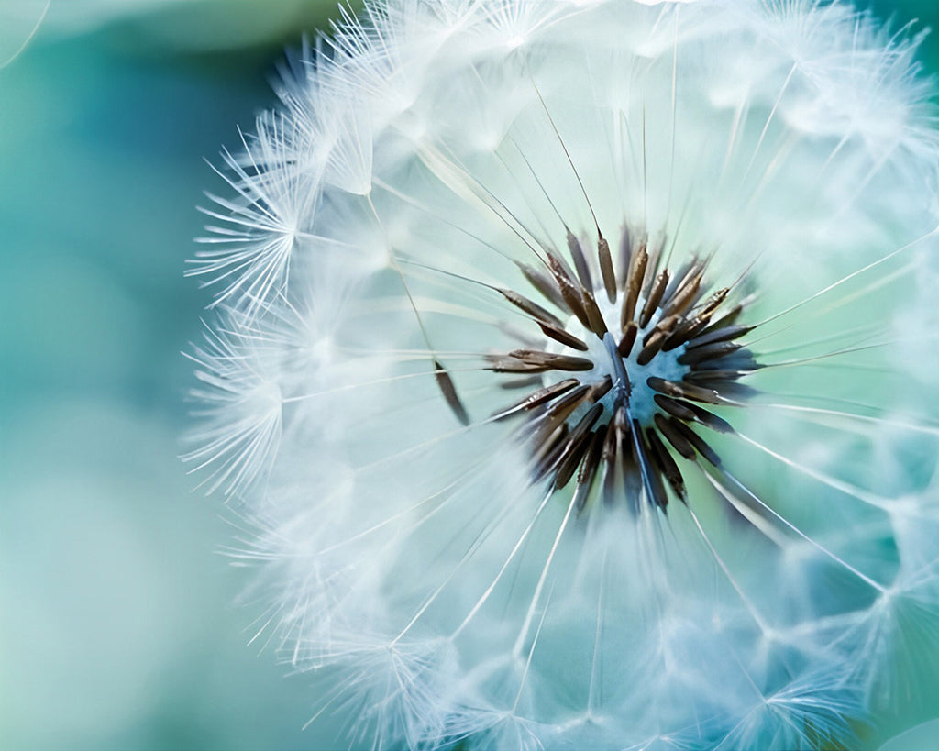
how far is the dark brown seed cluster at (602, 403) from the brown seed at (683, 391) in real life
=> Close to 0.4 cm.
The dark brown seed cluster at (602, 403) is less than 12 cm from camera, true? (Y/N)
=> Y
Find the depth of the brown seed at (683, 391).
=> Roughly 5.9 cm from the viewpoint.
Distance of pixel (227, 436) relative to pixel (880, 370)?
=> About 3.1 cm, straight-line.
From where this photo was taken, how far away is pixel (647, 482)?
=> Roughly 6.0 cm.
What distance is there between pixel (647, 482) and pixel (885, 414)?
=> roughly 1.1 cm
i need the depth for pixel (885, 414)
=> Close to 5.9 cm.
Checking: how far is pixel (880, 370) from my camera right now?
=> About 5.9 cm from the camera.
